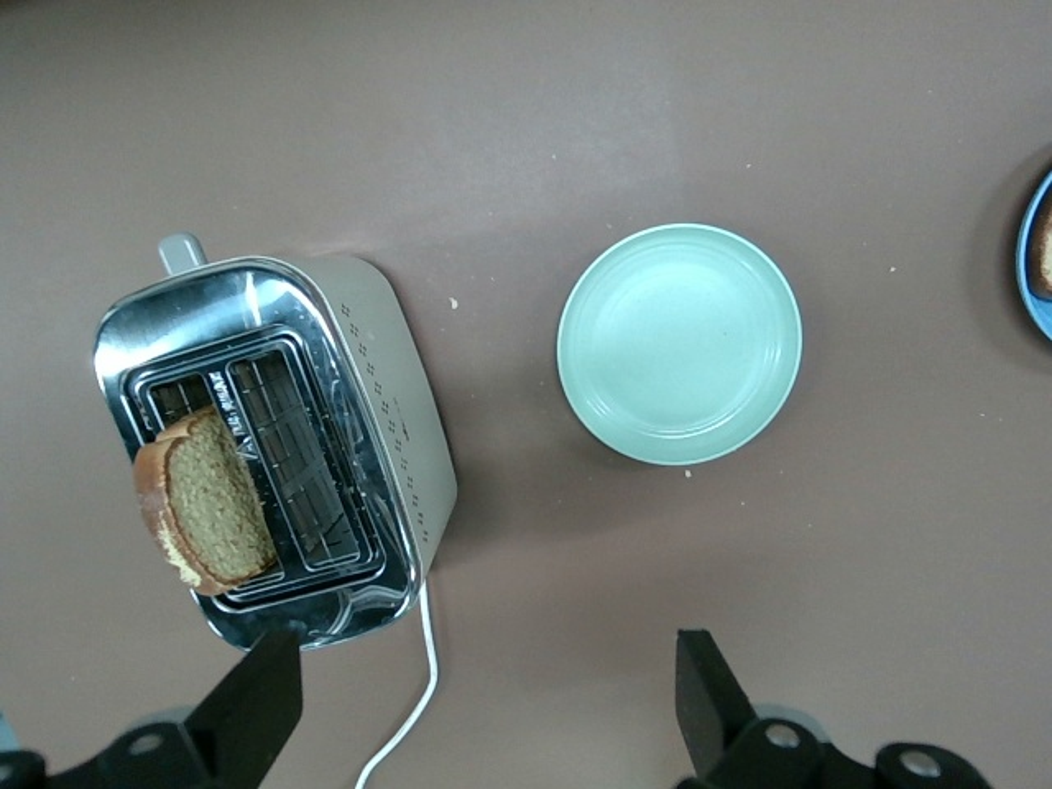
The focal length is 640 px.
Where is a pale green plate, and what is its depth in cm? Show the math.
Position in the image: (681, 336)
Edges: (558, 344), (801, 344)
Span in pixels = 801 - 558 = 243 px
True span ~ 19.8 cm
Depth = focal length * true span / span in pixels = 640 * 19.8 / 243 = 52.1 cm
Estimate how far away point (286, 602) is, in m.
0.402
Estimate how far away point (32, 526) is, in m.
0.601
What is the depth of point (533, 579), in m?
0.597
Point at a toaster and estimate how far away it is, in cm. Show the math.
Position in the image: (298, 349)
Edges: (218, 261), (358, 633)
Span in pixels = sqrt((358 - 218)**2 + (633 - 261)**2) = 397 px
True span ~ 24.3 cm
Depth = focal length * true span / span in pixels = 640 * 24.3 / 397 = 39.2 cm
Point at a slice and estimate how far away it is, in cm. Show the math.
Position in the image: (199, 500)
Edges: (165, 431), (240, 582)
Span in pixels = sqrt((240 - 165)**2 + (582 - 431)**2) = 169 px
True span ~ 10.1 cm
Depth = focal length * true span / span in pixels = 640 * 10.1 / 169 = 38.2 cm
